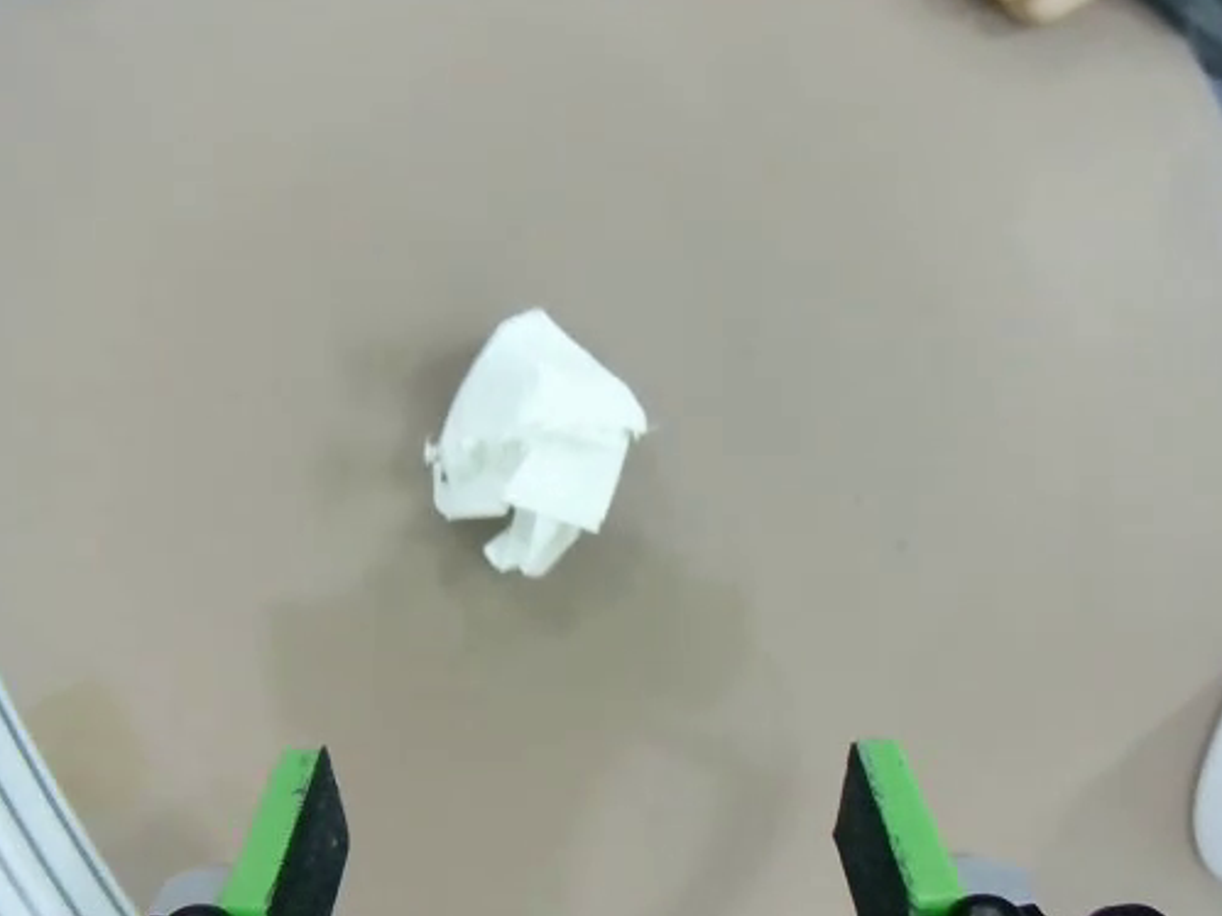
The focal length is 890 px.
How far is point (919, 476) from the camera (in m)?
0.316
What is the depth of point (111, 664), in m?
0.278
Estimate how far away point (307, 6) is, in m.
0.277
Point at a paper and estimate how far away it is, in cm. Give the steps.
Position in the image: (542, 427)
Endpoints: (467, 518), (603, 367)
Size in pixels = sqrt((603 - 467)^2 + (518 - 367)^2) = 203 px
Physical size ≈ 6.2 cm
Depth = focal length * physical size / size in pixels = 890 * 6.2 / 203 = 27.2 cm
